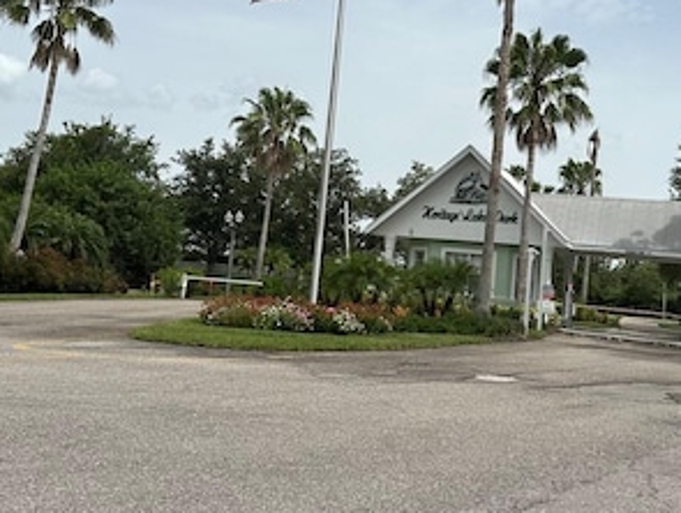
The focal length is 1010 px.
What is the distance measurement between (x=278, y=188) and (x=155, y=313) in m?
43.3

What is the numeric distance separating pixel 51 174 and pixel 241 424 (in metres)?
43.2

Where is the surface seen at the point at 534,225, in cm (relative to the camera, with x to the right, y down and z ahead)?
(665, -106, 3412)

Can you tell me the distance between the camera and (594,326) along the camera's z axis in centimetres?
3900

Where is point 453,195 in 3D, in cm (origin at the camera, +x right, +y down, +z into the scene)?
(386, -208, 3400)

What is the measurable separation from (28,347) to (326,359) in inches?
175

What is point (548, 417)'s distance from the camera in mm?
10961

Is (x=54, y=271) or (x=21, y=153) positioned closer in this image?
(x=54, y=271)

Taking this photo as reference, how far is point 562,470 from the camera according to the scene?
788cm

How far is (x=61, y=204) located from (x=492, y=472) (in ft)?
138

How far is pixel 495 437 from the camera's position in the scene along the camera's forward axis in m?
9.24

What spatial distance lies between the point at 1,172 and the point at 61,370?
52606 millimetres

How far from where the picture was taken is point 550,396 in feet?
42.9

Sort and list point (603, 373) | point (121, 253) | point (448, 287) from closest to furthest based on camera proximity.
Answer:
1. point (603, 373)
2. point (448, 287)
3. point (121, 253)

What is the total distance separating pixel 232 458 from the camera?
24.9 ft

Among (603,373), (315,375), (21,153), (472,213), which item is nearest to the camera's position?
(315,375)

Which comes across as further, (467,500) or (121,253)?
(121,253)

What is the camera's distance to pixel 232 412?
390 inches

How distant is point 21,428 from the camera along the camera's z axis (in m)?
8.42

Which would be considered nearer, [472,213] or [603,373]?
[603,373]

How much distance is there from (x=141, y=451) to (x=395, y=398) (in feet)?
14.8

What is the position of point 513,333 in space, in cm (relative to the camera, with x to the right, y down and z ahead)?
(449, 199, 2604)

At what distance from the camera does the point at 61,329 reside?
19547mm
